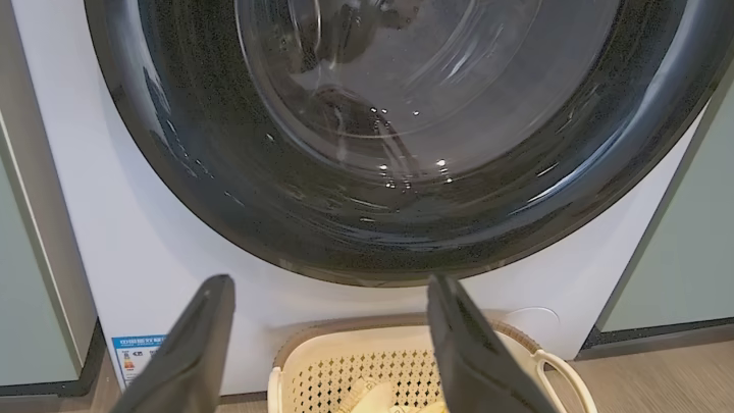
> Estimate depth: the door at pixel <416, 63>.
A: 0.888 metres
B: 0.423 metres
B
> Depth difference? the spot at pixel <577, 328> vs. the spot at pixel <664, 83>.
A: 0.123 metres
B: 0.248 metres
B
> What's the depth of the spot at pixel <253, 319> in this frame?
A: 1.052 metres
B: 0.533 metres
B
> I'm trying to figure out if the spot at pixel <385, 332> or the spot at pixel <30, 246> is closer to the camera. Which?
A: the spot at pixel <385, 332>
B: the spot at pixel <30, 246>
B
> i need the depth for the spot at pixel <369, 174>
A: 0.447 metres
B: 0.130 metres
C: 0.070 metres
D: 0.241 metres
A
